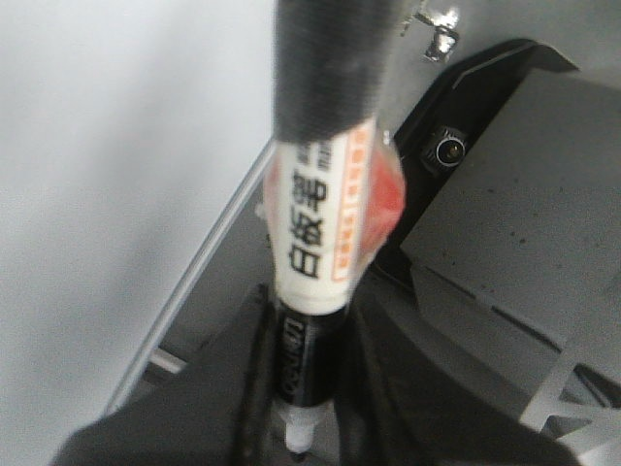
[request] Estimate how far from the lens the marker at pixel [320, 223] is. (Unit: centimeters) No need to be exact.
[reply] 8 centimetres
[request] Which is farther away in this picture, the point at [92, 203] or the point at [375, 87]?
[reply] the point at [92, 203]
[request] Compared with the point at [314, 272], is the point at [129, 227] closer to the camera? (yes/no)
[reply] no
[request] What is the depth value of the point at [362, 200]? (Unit: centimeters) No need to be exact.
[reply] 8 centimetres
[request] Give me the direct distance from the point at [129, 227] to the point at [325, 259]. (Unit: centimeters) No need to be exact.
[reply] 22 centimetres
[request] So how far away from us is the point at [325, 259] in this picture? (Unit: centimeters) No need to be exact.
[reply] 9 centimetres
